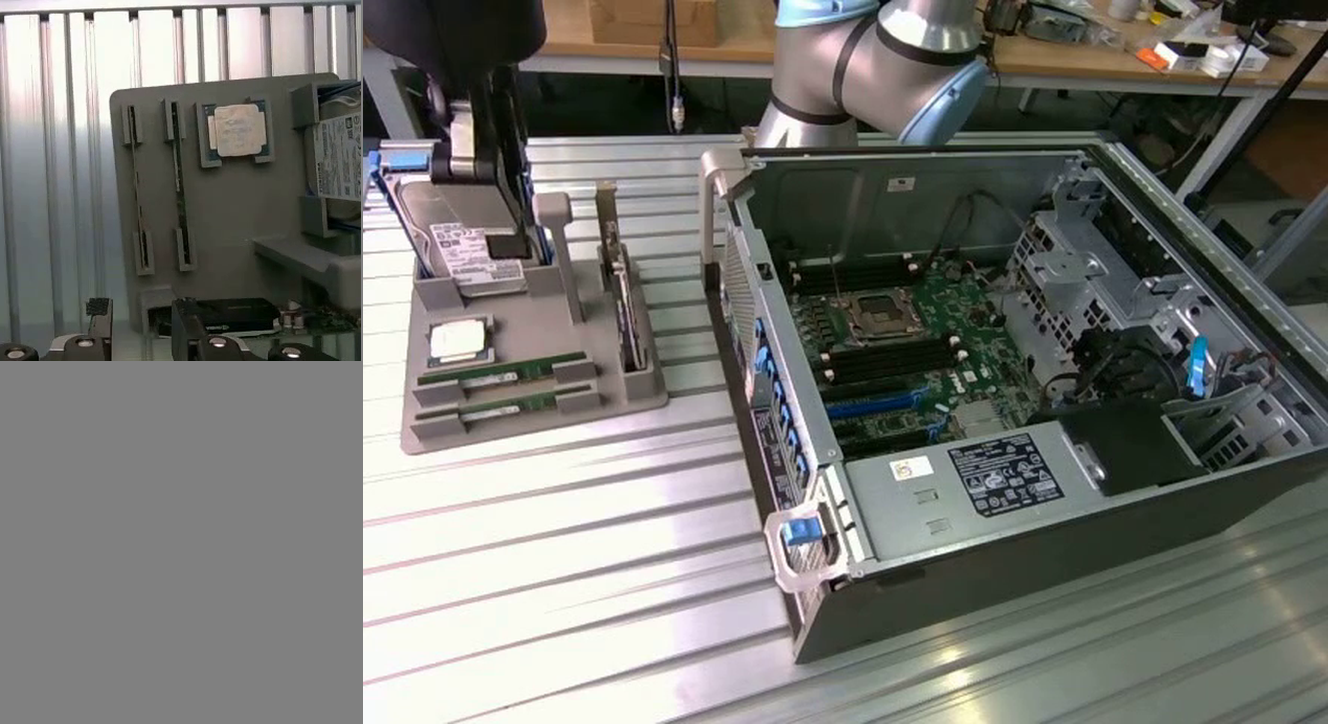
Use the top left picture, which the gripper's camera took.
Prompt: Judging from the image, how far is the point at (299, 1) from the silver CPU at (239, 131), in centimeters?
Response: ~13.8 cm

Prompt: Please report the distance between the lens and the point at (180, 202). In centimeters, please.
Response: ~35.7 cm

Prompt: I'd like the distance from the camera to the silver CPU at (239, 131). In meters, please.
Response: ~0.362 m

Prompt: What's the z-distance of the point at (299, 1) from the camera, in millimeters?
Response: ~393 mm

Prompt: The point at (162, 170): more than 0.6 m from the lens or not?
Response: No

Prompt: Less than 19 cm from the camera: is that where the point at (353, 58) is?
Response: No

